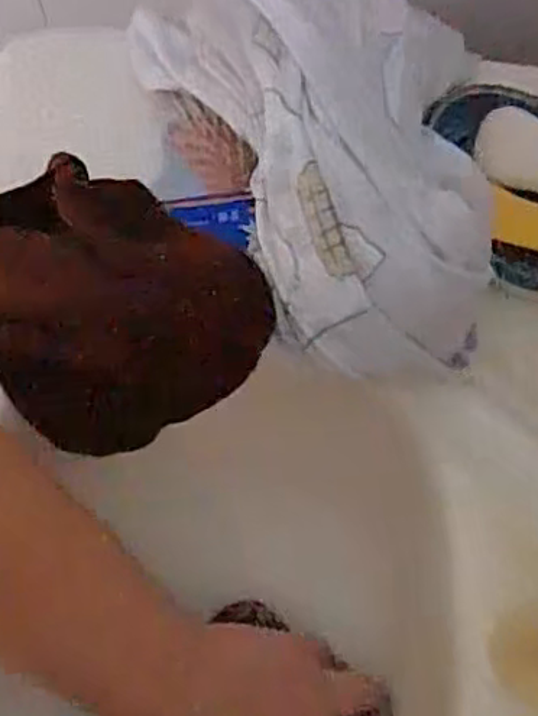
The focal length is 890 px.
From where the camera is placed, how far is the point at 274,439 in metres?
0.46

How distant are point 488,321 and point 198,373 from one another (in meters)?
0.14

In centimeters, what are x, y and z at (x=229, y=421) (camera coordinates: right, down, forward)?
(-2.1, 3.2, 45.9)

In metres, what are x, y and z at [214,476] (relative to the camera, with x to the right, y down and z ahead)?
(-0.029, 0.063, 0.479)

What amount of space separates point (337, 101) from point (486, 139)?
0.10 metres

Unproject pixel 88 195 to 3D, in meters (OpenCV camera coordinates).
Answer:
(-0.084, -0.076, 0.407)

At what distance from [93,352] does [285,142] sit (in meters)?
0.13

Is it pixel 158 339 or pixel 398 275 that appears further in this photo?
pixel 158 339

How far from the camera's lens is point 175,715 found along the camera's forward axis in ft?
1.37

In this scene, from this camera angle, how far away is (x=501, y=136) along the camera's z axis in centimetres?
43.6

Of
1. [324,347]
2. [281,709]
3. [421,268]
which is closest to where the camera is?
[421,268]

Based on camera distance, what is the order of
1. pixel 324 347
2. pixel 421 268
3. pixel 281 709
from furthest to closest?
pixel 281 709 > pixel 324 347 > pixel 421 268

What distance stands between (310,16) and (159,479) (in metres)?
0.25

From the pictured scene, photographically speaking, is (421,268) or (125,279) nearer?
(421,268)

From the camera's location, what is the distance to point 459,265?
35.9 cm

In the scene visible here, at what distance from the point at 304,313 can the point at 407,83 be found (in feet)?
0.38

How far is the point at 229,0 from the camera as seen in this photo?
1.431 ft

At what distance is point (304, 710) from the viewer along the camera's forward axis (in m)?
0.44

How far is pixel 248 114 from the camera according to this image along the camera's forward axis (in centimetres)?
39.8

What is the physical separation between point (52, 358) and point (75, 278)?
38 millimetres

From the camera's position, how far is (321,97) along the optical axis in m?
0.37

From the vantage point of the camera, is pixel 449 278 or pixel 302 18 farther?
pixel 302 18

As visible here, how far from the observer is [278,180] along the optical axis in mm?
383
